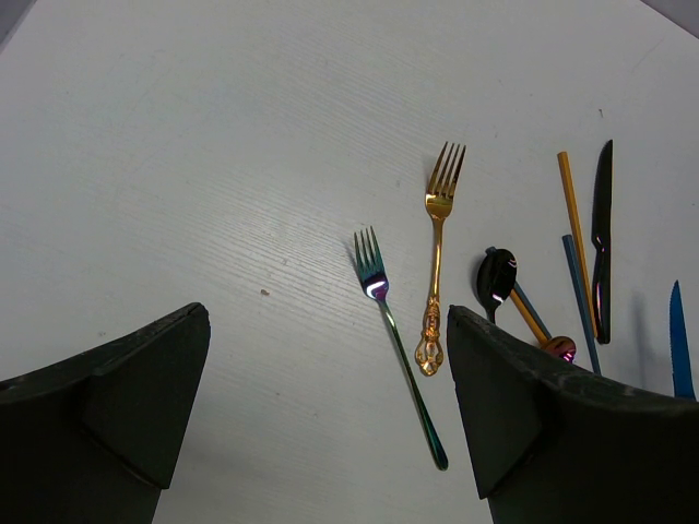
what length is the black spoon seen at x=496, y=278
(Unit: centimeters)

Roughly 5.3 cm

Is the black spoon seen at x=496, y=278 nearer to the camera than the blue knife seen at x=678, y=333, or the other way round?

The black spoon

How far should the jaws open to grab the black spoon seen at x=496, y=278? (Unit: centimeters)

Roughly 3.1 cm

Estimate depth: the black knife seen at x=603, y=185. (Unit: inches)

Roughly 17.4 in

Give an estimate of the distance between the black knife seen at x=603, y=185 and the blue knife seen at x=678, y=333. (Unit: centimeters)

Roughly 17.0 cm

